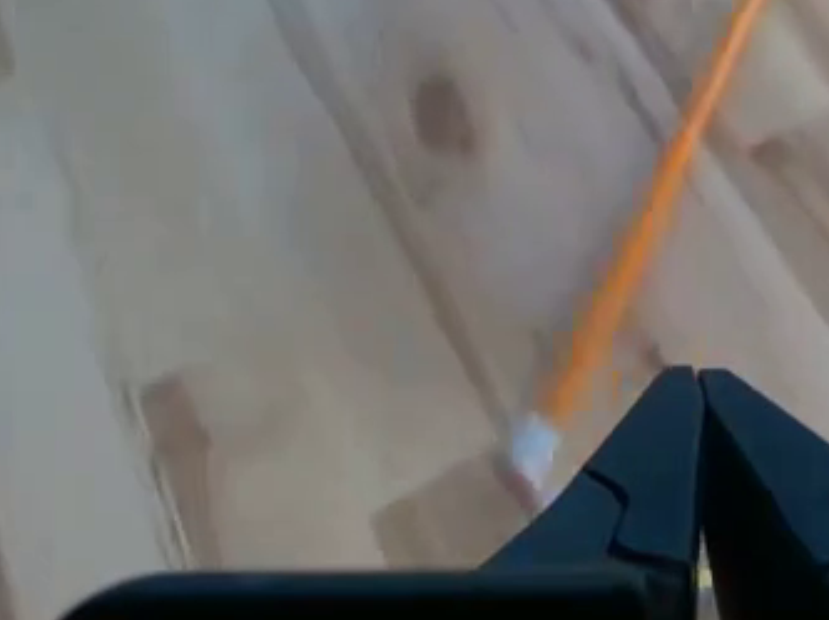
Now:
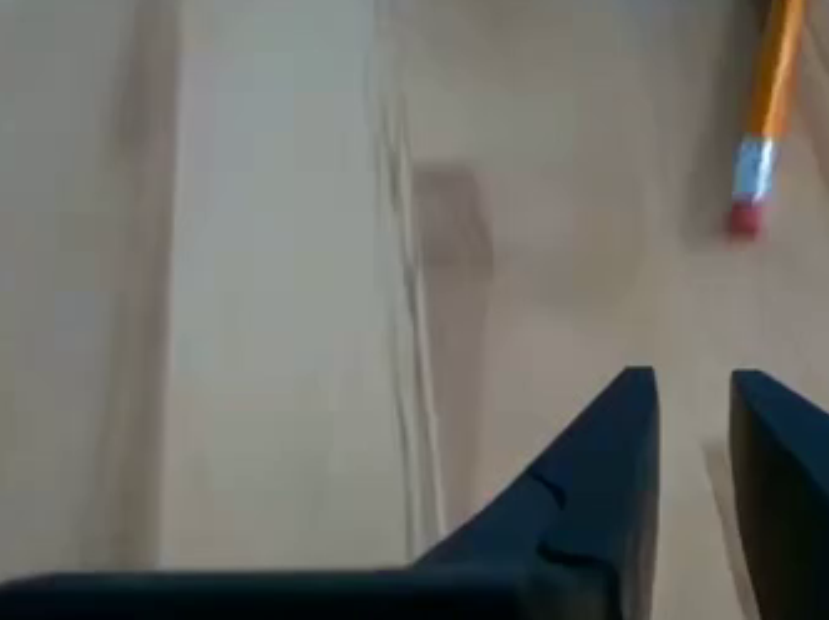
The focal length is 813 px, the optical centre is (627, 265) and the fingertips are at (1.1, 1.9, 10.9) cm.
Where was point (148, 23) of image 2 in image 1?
out of view
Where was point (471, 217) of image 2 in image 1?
[186, 411]
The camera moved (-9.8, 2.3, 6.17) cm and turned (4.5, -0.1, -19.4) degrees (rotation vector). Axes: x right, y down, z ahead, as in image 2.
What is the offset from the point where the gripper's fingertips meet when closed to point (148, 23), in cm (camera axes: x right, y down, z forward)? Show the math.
Match in image 1: out of view, so can't triangulate
Depth ≈ 16.5 cm
Right of the camera ≈ -9.9 cm
Down from the camera ≈ -5.0 cm
Offset = (right, down, depth) - fingertips = (-9.9, -5.0, 16.5) - (1.1, 1.9, 10.9) = (-11.0, -6.9, 5.6) cm
Between the fingers? no
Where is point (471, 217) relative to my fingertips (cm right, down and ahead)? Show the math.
Match in image 1: (186, 411)
Lens distortion: small
Corrected for the turn = (186, 411) rotated by (-4.5, 0.1, 19.4) degrees = (149, 319)
Parallax in x = 149 - 471 = -322 px
Pixels from centre = 149 - 627 = -478 px
Depth = (focal length × move right - pixels from centre × move ahead) / parallax = (813 × (-9.8) - (-478) × 6.17) / (-322) = (-7967.4 - (-2949.26)) / (-322) = -5018.14 / (-322) = 15.6 cm
Right of the camera = (x - centre x) × depth / focal length = (471 - 627) × 15.6 / 813 = -3.0 cm
Down from the camera = (y - centre y) × depth / focal length = (217 - 265) × 15.6 / 813 = -0.9 cm
Offset = (right, down, depth) - fingertips = (-3.0, -0.9, 15.6) - (1.1, 1.9, 10.9) = (-4.1, -2.8, 4.7) cm
Between the fingers? no
